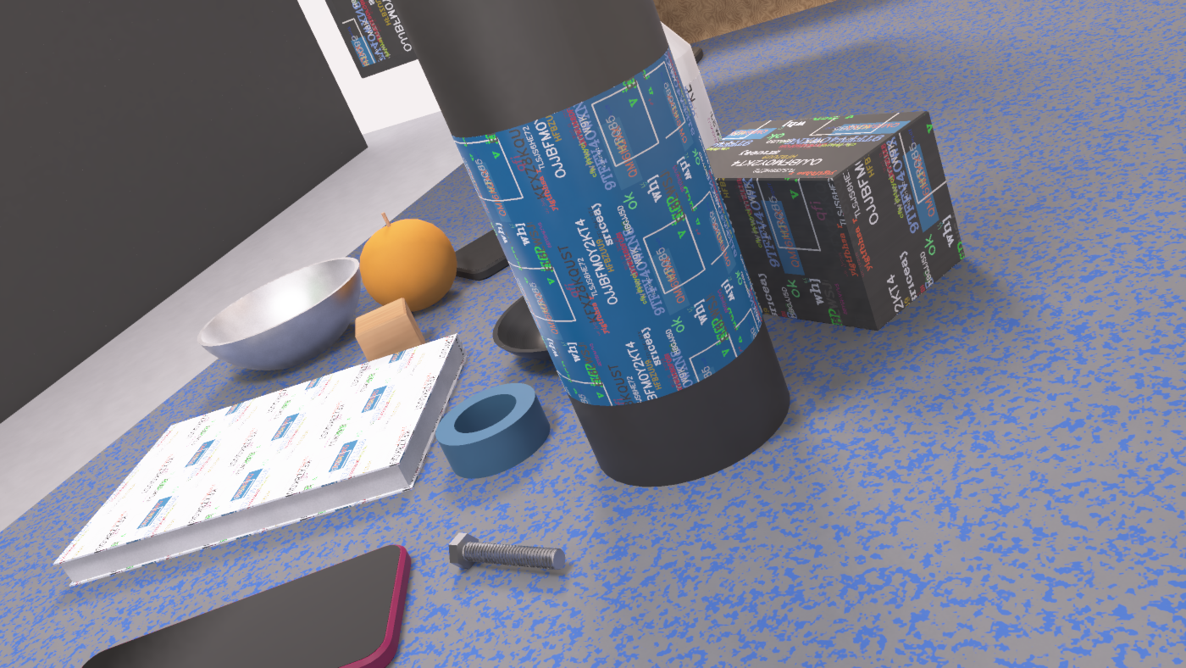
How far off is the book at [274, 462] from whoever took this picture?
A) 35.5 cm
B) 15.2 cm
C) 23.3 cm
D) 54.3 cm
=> D
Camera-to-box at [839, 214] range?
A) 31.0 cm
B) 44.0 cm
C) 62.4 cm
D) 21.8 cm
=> B
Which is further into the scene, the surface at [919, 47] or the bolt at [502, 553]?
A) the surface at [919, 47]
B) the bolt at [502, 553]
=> A
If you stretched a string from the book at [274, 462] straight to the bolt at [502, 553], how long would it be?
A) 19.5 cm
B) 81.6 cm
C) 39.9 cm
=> A
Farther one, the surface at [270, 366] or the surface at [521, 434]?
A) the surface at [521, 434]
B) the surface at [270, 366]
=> B
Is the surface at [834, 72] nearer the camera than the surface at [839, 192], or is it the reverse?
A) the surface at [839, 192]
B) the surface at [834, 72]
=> A
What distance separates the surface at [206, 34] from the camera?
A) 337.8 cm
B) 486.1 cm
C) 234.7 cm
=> B
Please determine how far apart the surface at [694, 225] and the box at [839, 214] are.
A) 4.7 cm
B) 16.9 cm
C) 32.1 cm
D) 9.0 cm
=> D
